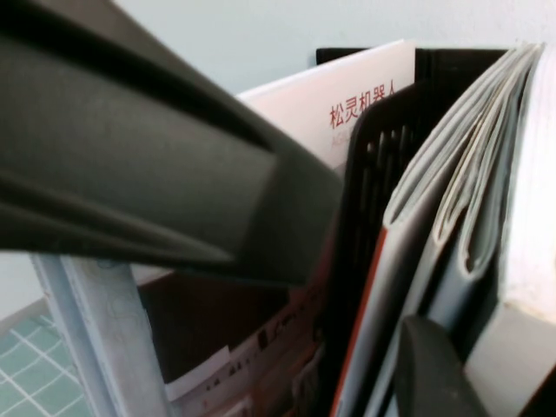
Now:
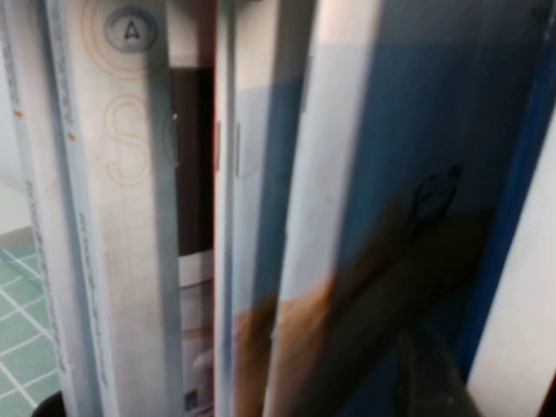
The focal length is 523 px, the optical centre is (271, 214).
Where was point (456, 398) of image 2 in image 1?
on the gripper
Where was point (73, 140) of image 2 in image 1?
[89, 323]
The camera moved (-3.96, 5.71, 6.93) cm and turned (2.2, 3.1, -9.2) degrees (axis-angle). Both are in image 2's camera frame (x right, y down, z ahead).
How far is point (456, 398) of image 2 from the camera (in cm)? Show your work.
Same point in image 1: it moves with the camera, so can't triangulate
Depth by eye ≈ 8.2 cm
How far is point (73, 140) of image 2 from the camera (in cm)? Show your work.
Same point in image 1: (89, 323)
Lens distortion: small
Corrected for the turn = (89, 323) rotated by (-2.2, -3.1, 9.2) degrees = (38, 313)
Disparity in y = 313 - 140 = 173 px
Pixels from centre = 313 - 214 = 99 px
Depth = (focal length · move down - pixels from centre · move ahead) / disparity = (523 · 5.71 - 99 · 6.93) / 173 = (2986.33 - 686.07) / 173 = 2300.26 / 173 = 13.3 cm
